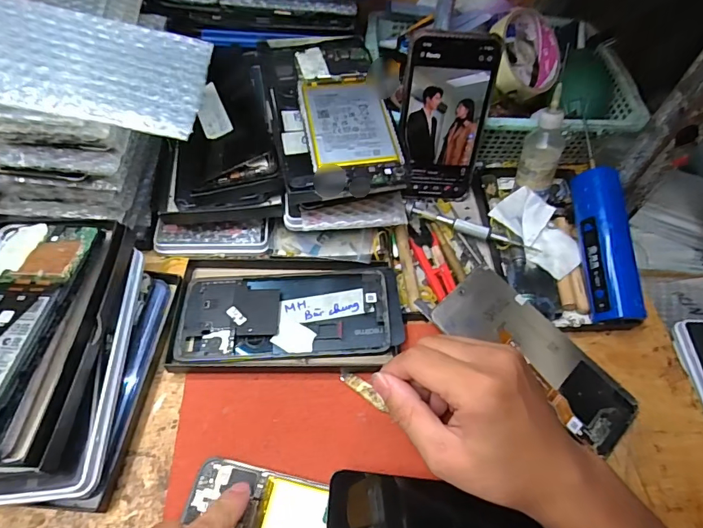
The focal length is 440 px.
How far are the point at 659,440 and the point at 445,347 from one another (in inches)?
7.73

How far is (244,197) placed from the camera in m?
0.380

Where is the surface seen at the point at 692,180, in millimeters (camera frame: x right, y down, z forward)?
(406, -100, 530)

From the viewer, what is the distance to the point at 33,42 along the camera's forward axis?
0.922 feet

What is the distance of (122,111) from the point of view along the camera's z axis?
27.4 cm

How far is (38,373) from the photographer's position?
27.9 centimetres

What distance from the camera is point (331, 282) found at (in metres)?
0.373

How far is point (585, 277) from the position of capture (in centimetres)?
38.1

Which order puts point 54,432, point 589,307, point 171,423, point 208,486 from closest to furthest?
1. point 54,432
2. point 208,486
3. point 171,423
4. point 589,307

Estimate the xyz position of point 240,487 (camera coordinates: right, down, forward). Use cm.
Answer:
(-6.8, 13.6, 27.1)

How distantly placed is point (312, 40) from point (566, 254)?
0.305m

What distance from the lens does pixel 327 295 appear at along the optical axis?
0.368 metres

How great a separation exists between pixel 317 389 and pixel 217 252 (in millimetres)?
151

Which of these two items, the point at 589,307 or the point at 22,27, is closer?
the point at 22,27

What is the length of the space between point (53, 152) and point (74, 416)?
0.574 feet

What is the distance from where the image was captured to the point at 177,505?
0.934 feet

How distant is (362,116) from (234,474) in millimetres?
286

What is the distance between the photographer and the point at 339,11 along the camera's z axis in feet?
1.364

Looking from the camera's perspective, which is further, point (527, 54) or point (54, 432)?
point (527, 54)

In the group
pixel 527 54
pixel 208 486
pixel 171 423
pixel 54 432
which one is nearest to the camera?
pixel 54 432

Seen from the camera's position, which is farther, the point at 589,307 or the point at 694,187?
the point at 694,187

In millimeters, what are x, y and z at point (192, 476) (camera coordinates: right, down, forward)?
(-105, 141, 295)

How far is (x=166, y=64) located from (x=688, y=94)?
363 mm
